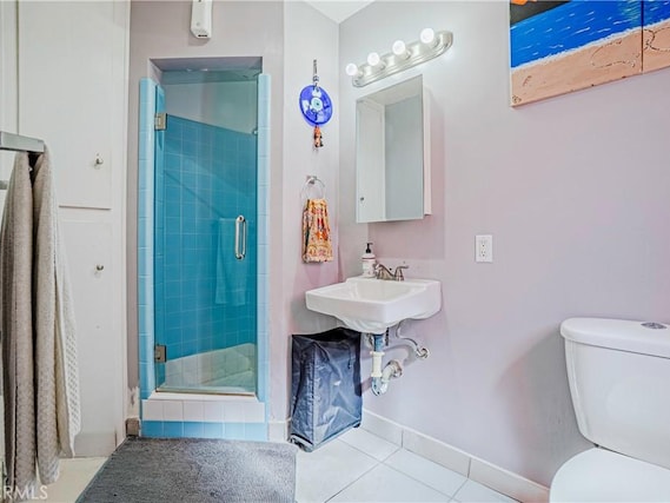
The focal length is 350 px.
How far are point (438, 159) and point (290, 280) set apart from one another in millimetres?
996

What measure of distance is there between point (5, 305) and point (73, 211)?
1.17 meters

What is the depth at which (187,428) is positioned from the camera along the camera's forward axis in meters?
1.91

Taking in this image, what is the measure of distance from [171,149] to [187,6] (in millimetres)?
791

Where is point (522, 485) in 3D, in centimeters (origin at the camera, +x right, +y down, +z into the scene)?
(76, 95, 141)

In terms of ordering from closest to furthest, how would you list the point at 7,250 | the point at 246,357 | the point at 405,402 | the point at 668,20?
the point at 7,250
the point at 668,20
the point at 405,402
the point at 246,357

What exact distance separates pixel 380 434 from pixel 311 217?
126cm

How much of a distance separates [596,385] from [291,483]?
1.27 meters

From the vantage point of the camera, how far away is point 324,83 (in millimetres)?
2094

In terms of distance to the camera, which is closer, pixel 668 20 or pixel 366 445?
pixel 668 20

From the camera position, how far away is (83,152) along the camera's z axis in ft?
5.62

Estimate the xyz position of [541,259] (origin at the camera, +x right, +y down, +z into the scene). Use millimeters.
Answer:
(815, 32, 1371)

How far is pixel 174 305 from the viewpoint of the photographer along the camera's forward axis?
91.5 inches

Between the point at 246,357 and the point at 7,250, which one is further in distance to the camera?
the point at 246,357

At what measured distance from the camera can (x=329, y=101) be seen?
2088mm

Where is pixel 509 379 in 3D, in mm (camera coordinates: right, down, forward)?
(733, 539, 1459)

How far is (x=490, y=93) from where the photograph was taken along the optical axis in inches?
59.5

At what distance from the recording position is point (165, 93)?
210cm

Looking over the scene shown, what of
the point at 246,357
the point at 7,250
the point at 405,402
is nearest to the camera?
the point at 7,250

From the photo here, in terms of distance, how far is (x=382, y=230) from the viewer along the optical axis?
1.95m

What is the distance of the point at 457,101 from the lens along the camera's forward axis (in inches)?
63.8

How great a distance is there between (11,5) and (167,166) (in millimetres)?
952

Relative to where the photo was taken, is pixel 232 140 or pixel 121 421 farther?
pixel 232 140
